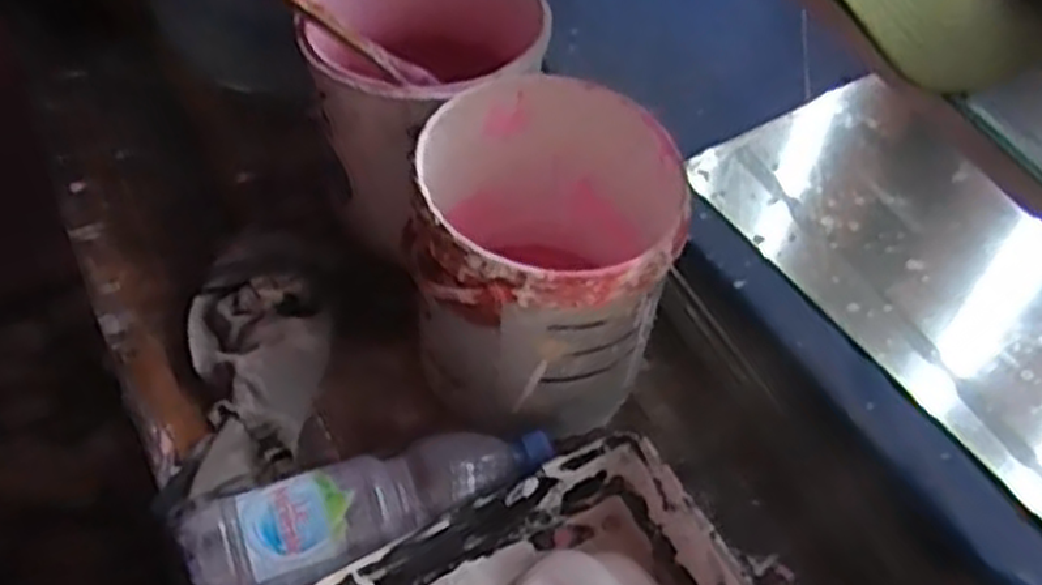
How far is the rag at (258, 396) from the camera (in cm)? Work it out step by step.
Endpoints: (307, 278), (168, 524)
Actual size ≈ 20.4 cm
Apparent size = √((307 - 168)² + (524 - 278)²) = 283 px
Focal length ≈ 990 px
Distance = focal length · actual size / apparent size = 990 · 20.4 / 283 = 71.4 cm
